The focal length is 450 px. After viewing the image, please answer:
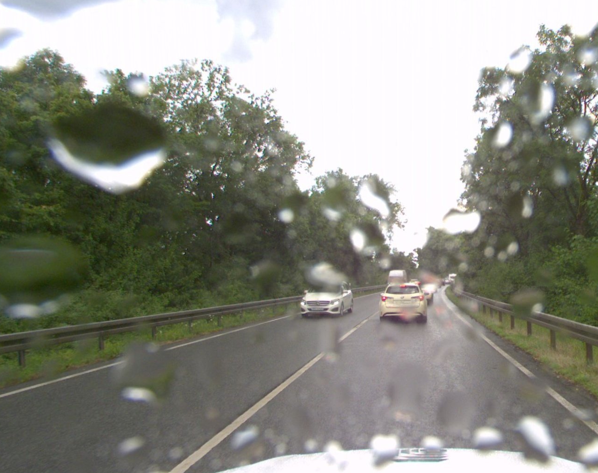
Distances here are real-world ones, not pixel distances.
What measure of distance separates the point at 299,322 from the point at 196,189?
9.19 meters

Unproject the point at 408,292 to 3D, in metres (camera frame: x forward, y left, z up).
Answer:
(15.52, -3.96, -1.96)

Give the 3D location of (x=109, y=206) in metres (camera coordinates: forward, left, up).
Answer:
(20.29, 7.09, 1.08)

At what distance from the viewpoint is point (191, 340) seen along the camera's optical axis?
12.8m

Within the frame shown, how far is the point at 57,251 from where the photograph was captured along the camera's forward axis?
15.6m

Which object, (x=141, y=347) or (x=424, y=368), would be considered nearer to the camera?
(x=424, y=368)

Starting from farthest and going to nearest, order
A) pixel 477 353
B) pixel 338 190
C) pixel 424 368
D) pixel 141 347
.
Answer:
pixel 338 190 > pixel 141 347 > pixel 477 353 > pixel 424 368

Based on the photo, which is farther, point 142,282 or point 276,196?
point 276,196

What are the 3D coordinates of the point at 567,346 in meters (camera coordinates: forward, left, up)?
(8.56, -5.77, -2.30)

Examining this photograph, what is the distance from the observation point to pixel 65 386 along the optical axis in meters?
7.62

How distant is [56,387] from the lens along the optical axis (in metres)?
7.61

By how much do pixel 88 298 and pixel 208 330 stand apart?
11.3ft

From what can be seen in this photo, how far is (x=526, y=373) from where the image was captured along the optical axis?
20.9 ft

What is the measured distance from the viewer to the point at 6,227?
569 inches

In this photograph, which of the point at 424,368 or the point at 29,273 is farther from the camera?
the point at 29,273

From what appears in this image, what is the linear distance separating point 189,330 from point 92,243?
478 centimetres

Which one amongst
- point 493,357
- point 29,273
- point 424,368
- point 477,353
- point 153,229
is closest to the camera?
point 424,368

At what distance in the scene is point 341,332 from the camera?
13458 mm

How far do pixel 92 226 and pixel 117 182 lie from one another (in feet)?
10.3

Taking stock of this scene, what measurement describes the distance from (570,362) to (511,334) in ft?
12.7

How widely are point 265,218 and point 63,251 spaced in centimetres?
1971

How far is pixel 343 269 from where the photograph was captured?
57.0 m

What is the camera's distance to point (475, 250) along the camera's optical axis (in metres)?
41.5
